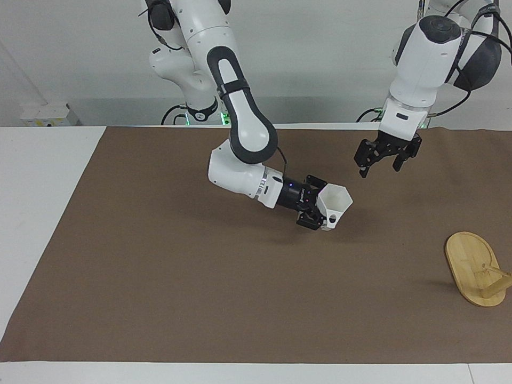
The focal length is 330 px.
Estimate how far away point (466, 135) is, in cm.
123.8
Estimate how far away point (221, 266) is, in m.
0.920
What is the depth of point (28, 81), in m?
1.726
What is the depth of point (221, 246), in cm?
95.3
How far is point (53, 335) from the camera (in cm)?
80.6
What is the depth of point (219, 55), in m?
0.688
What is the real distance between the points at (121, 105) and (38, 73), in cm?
39.1
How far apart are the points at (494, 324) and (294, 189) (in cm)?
61.8
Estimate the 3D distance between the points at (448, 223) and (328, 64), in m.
1.096
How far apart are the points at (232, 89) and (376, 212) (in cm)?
58.7
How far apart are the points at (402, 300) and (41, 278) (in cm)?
97.3
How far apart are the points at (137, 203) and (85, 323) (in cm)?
36.5
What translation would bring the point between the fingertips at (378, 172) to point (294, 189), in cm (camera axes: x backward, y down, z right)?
-2.0, 4.1, -20.2
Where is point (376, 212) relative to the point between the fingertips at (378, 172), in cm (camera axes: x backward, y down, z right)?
-25.1, 11.0, 5.1
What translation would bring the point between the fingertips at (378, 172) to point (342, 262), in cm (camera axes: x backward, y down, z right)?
-15.2, 24.7, -7.0
